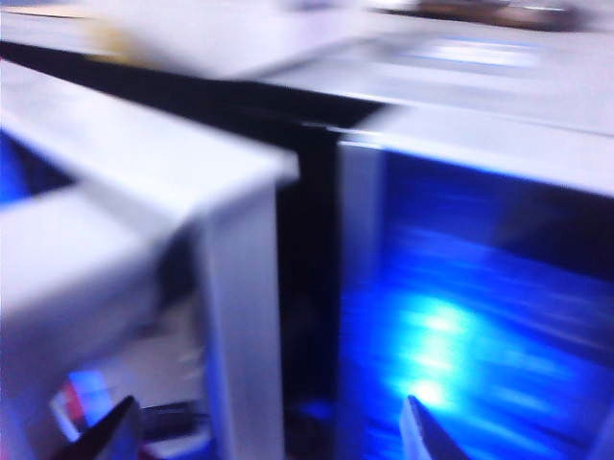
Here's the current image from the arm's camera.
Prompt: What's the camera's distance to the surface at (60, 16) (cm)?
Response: roughly 28.7 centimeters

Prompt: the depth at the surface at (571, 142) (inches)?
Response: roughly 4.1 inches

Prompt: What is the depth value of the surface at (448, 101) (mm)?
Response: roughly 132 millimeters

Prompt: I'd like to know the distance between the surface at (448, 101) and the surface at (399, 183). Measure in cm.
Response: roughly 3.9 centimeters

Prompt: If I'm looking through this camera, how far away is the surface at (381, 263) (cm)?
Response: roughly 12.5 centimeters

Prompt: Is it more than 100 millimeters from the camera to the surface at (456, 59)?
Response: yes

